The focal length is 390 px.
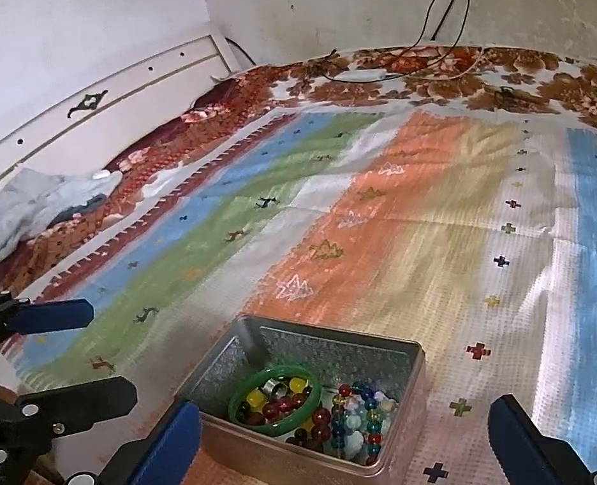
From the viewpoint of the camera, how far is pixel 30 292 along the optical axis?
52.7 centimetres

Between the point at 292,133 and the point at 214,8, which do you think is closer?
the point at 292,133

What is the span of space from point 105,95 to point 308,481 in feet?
3.877

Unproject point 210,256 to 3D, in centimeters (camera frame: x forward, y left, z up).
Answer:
(49.0, 11.2, -1.6)

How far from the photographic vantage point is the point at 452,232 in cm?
41.6

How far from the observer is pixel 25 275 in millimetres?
573

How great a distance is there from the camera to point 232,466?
238 millimetres

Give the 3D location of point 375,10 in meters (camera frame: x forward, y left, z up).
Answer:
(1.041, -0.206, 0.724)

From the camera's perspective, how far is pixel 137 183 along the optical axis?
812 millimetres

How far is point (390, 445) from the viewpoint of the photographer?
0.171 metres

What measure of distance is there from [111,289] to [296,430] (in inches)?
13.75

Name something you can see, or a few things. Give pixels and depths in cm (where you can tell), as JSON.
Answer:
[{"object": "rectangular metal tin", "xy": [404, 457]}, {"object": "white headboard", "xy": [110, 99], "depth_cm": 103.8}, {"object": "multicoloured bead bracelet", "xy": [358, 426]}, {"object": "dark red bead bracelet", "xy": [282, 405]}, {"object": "green bangle", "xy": [241, 393]}]

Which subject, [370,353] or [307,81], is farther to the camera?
[307,81]

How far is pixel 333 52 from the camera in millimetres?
1196

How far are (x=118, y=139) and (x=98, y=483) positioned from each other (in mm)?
1159

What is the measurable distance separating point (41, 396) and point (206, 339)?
24.7 cm

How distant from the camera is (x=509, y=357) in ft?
0.867

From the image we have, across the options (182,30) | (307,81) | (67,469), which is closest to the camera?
(67,469)
